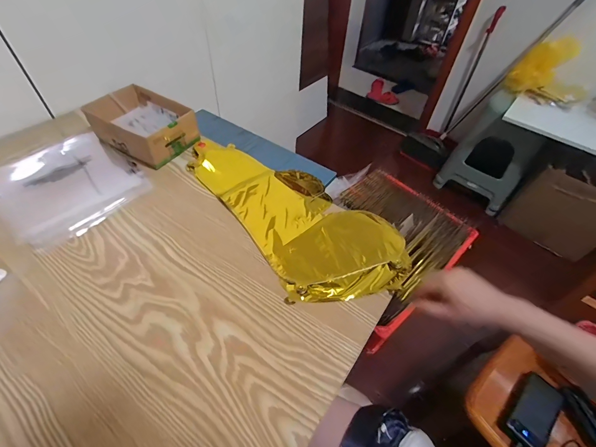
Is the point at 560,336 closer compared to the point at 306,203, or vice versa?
the point at 560,336

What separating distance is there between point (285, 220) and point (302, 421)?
0.284 m

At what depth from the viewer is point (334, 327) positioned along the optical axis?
1.288ft

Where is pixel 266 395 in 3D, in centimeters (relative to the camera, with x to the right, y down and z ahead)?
(-3.5, 19.4, 33.7)

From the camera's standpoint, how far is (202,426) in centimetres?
31.8

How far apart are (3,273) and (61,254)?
70mm

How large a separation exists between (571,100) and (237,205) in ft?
5.389

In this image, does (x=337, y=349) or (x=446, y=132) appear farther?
(x=446, y=132)

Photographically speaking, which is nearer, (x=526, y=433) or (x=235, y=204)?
(x=235, y=204)

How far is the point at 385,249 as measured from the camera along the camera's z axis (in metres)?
0.472

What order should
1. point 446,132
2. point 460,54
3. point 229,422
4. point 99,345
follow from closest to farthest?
point 229,422, point 99,345, point 460,54, point 446,132

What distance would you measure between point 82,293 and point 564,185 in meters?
1.799

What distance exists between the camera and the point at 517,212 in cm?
158.4

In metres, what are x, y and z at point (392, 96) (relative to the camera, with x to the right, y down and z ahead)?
(0.727, -0.970, 2.293)

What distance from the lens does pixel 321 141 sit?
7.668 feet

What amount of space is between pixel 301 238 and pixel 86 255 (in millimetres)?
324

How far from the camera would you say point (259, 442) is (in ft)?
1.018

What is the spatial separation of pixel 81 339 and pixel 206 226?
21.9 centimetres

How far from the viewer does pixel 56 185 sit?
0.538 metres

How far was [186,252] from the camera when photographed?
18.08 inches

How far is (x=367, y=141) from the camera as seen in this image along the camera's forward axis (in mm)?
2078

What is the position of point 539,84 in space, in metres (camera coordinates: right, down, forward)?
(1.205, -0.697, 1.494)

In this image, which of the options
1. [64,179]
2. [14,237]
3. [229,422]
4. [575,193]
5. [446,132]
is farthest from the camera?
[446,132]
